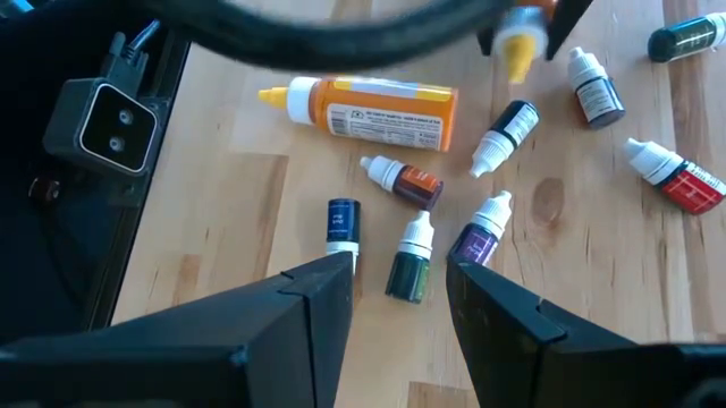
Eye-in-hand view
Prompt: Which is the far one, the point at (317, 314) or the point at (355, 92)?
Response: point at (355, 92)

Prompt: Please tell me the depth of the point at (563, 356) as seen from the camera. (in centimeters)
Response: 5.3

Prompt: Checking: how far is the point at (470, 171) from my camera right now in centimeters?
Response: 20.5

